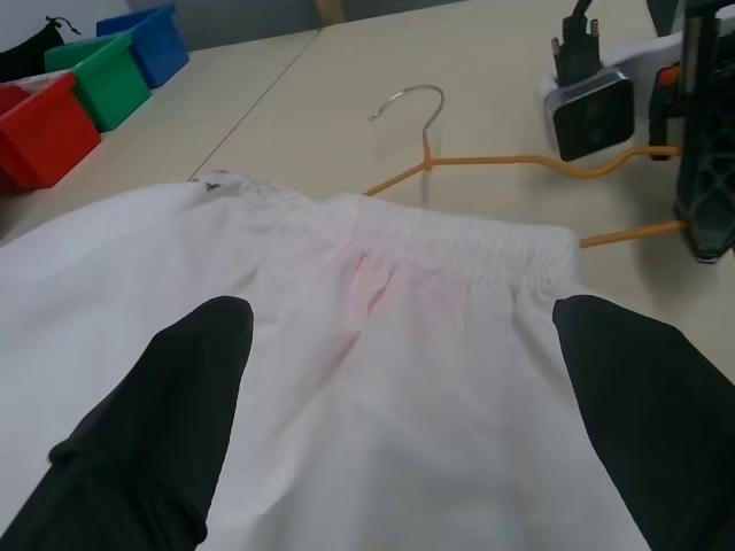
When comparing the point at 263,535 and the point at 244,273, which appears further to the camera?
the point at 244,273

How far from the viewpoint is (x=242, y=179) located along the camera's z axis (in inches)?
12.38

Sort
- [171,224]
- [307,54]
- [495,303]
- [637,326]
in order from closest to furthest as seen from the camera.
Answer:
1. [637,326]
2. [495,303]
3. [171,224]
4. [307,54]

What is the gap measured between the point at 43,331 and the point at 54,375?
0.105ft

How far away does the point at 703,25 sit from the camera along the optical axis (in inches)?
6.58

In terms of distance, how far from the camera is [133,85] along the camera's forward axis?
589 millimetres

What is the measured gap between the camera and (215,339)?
0.081 meters

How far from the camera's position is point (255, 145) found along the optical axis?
1.414 feet

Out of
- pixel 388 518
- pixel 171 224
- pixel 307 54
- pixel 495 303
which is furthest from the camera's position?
pixel 307 54

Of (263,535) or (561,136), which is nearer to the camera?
(263,535)

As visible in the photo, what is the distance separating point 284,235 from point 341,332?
89mm

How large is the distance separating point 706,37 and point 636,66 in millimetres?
62

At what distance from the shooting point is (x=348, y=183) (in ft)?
1.128

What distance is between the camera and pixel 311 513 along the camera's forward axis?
17.2cm

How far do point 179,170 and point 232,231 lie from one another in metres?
0.192

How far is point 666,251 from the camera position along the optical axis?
0.235 meters

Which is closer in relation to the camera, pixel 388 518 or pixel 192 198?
pixel 388 518

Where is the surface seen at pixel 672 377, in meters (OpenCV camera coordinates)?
(0.045, 0.015, 0.067)

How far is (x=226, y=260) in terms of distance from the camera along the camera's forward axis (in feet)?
0.886

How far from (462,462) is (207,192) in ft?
0.753

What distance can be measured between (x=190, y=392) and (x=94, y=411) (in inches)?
0.50

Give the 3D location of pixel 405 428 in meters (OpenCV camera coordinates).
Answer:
(0.016, 0.062, 0.188)

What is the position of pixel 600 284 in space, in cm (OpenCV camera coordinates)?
(11.7, 0.3, 22.9)
